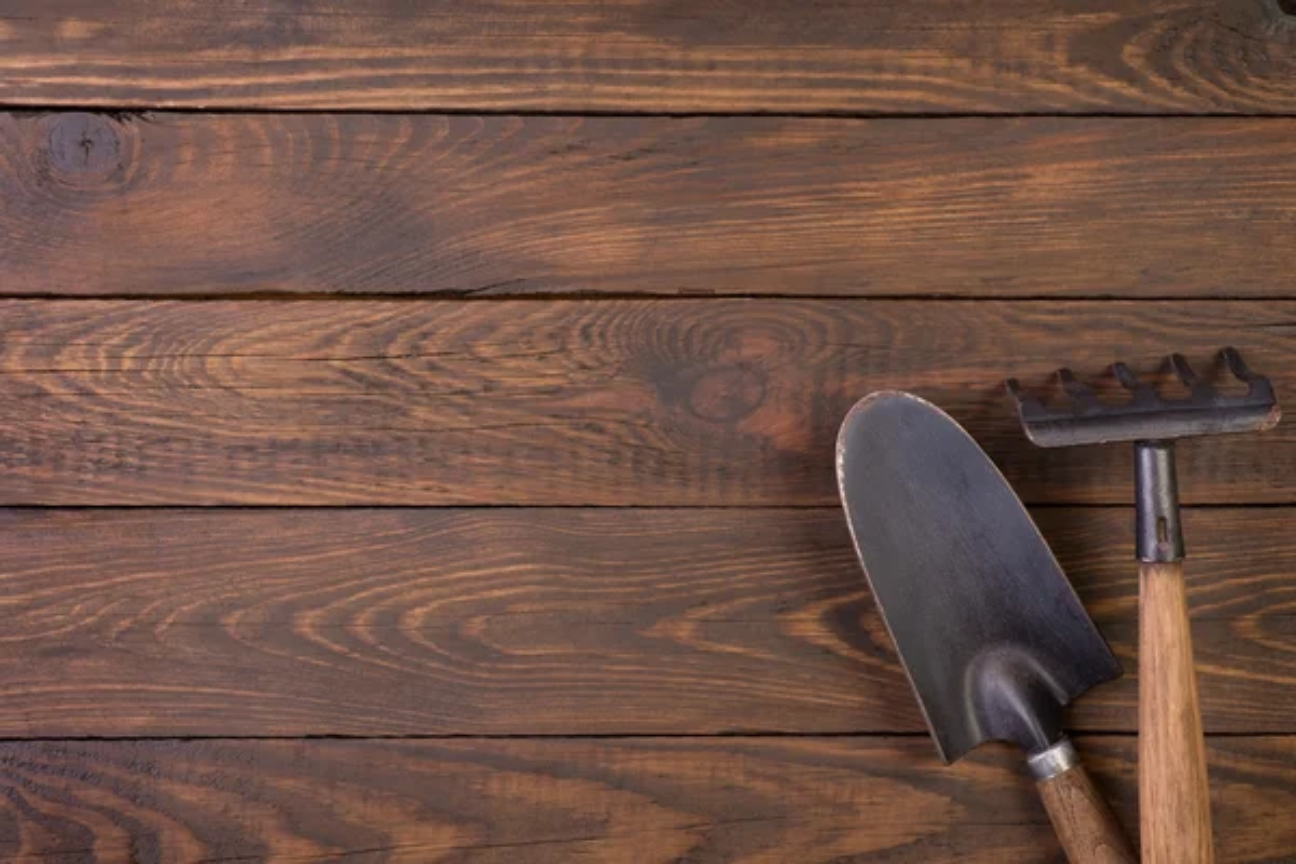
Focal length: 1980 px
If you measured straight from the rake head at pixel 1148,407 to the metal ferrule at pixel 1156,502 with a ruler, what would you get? approx 3.0 cm
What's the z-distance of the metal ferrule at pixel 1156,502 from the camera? 62.2 cm or so.
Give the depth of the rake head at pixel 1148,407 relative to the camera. I'd say 62.1 cm.
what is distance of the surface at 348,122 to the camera About 65.9 cm from the camera.
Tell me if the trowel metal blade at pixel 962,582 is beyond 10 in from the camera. Yes.
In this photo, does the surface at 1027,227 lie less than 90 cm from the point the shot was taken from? Yes.
